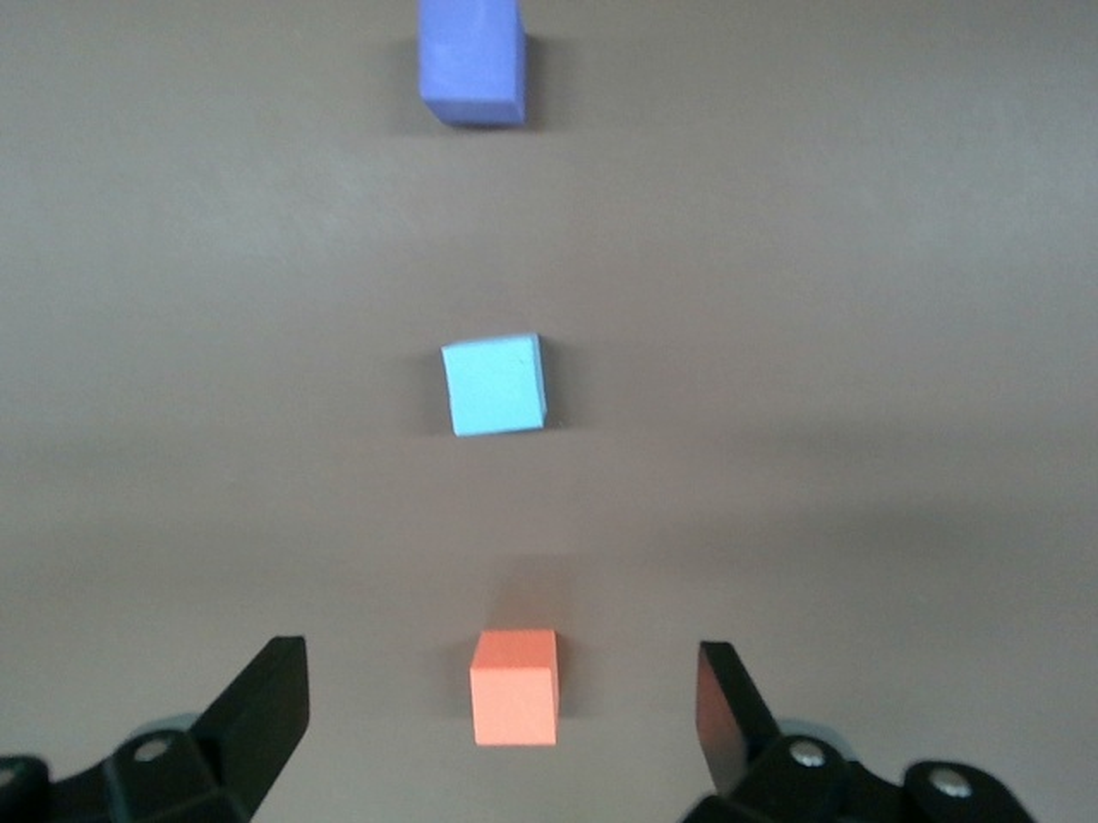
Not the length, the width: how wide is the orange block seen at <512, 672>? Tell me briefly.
The orange block seen at <512, 672>: about 6.4 cm.
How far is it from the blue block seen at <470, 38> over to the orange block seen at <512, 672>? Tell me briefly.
Close to 43.1 cm.
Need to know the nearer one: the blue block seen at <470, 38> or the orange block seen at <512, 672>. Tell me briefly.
Going with the blue block.
